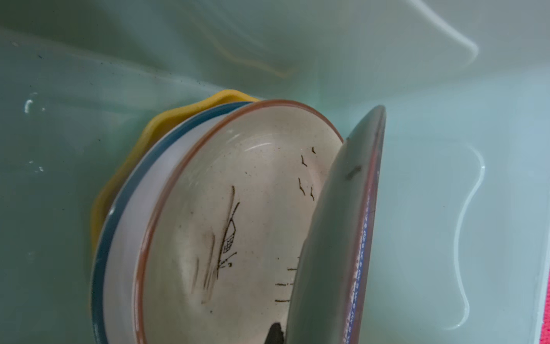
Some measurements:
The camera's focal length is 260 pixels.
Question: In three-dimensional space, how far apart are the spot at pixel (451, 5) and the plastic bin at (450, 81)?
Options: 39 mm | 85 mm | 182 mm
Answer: 85 mm

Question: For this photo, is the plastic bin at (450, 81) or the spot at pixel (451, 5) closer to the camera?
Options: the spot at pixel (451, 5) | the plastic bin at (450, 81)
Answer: the spot at pixel (451, 5)

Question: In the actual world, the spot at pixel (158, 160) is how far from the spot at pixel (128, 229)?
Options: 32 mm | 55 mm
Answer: 32 mm

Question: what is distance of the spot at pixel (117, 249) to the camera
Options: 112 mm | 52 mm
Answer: 112 mm

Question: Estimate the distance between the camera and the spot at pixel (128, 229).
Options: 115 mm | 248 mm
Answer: 115 mm

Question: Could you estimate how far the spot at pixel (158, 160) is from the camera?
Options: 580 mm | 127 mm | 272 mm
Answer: 127 mm

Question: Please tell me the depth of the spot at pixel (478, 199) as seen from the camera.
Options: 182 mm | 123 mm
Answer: 182 mm

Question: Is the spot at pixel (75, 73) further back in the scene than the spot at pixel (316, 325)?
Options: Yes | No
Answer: Yes

